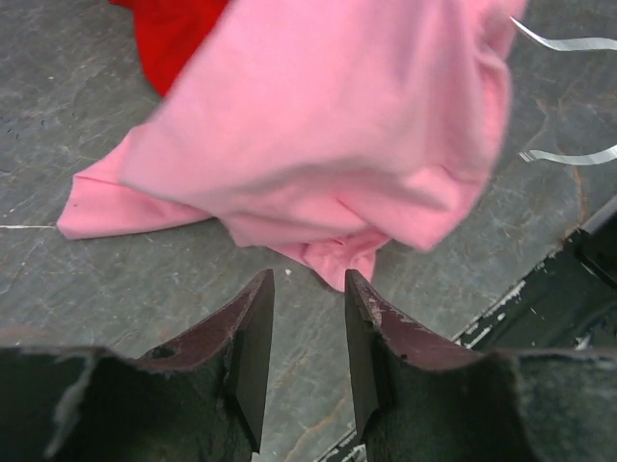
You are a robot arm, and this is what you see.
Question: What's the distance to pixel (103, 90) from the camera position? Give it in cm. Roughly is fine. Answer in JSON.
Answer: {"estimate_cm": 41}

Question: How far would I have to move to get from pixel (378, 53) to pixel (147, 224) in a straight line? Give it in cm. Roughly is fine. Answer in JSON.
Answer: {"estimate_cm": 24}

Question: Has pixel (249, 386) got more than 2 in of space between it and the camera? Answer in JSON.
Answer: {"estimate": true}

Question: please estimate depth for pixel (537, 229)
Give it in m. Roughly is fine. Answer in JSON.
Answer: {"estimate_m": 0.33}

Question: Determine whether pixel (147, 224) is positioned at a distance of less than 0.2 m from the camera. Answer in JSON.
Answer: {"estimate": false}

